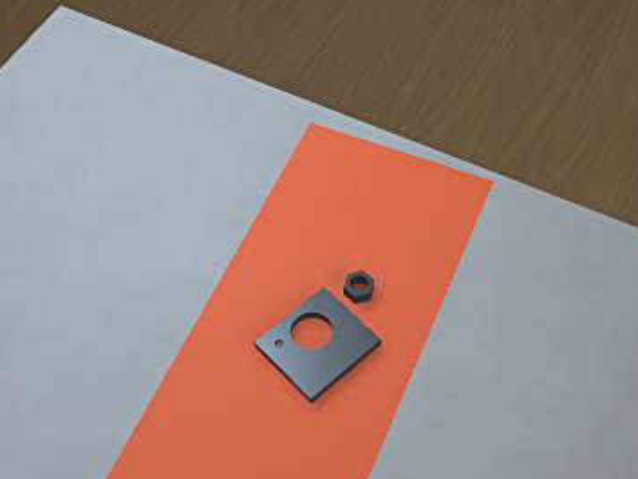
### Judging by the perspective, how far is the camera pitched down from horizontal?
56 deg

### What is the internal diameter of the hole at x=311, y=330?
3.8 cm

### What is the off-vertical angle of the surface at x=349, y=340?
90 deg

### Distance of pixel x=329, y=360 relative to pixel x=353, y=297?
6.7 cm

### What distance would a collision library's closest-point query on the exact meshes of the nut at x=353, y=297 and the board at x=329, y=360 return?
1.1 cm

